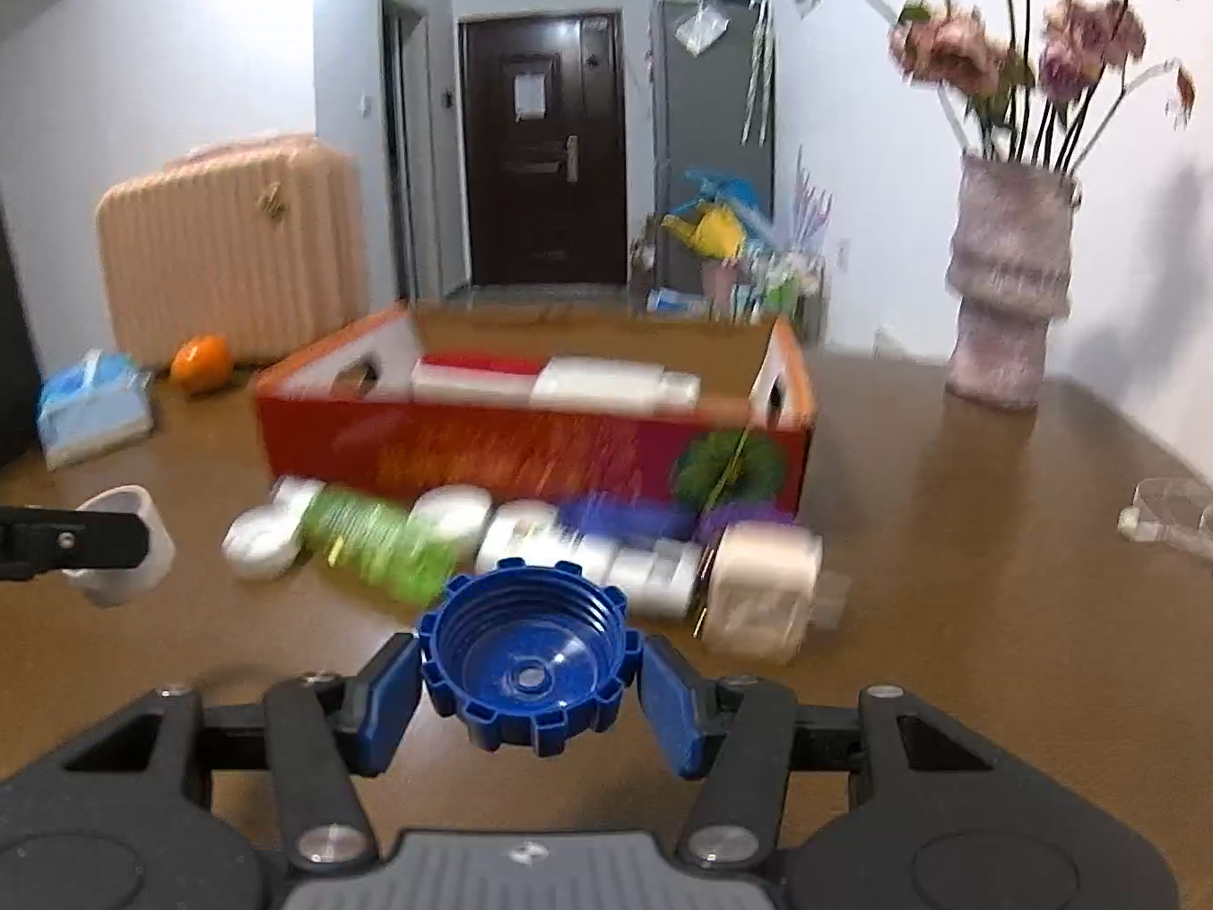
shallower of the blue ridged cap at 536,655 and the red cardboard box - the blue ridged cap
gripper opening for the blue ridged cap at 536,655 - 0.044 meters
